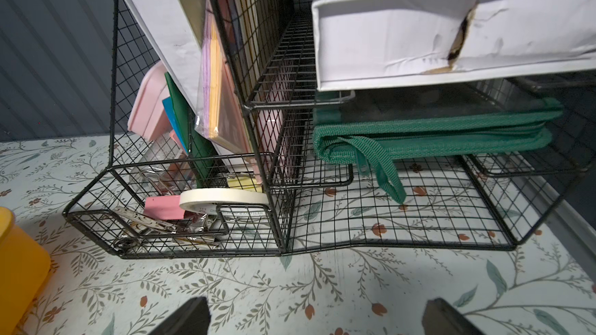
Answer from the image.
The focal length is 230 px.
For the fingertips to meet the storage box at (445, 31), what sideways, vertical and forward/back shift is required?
7 cm to the right, 10 cm up and 8 cm forward.
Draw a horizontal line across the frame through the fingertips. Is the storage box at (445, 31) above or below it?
Above.
